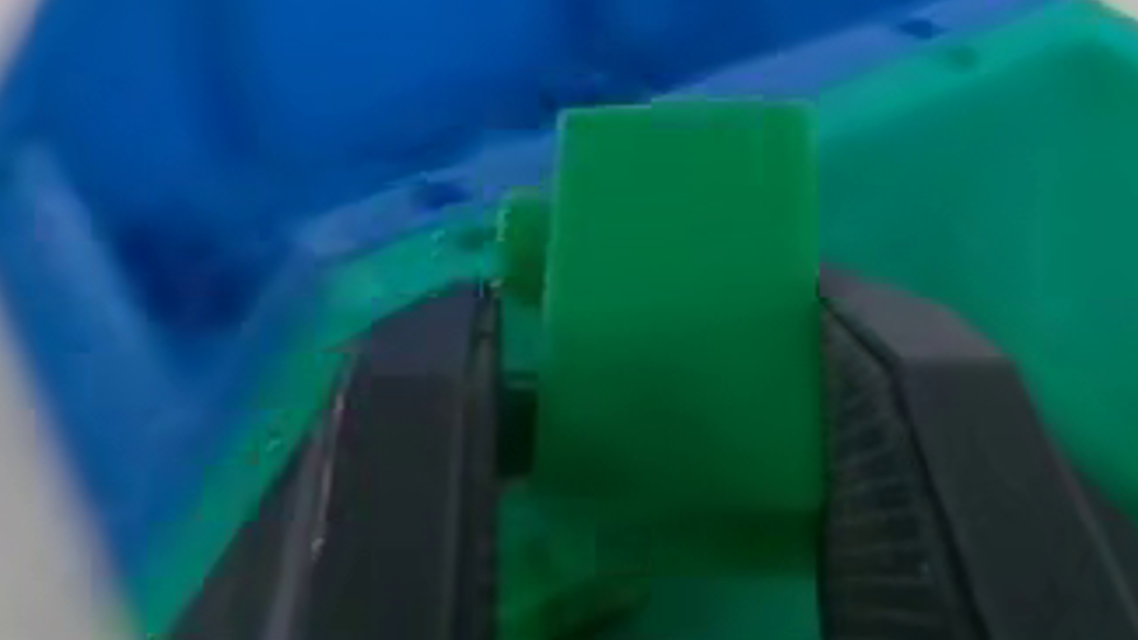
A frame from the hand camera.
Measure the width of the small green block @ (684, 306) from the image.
1.8 cm
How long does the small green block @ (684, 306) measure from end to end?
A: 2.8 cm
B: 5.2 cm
A
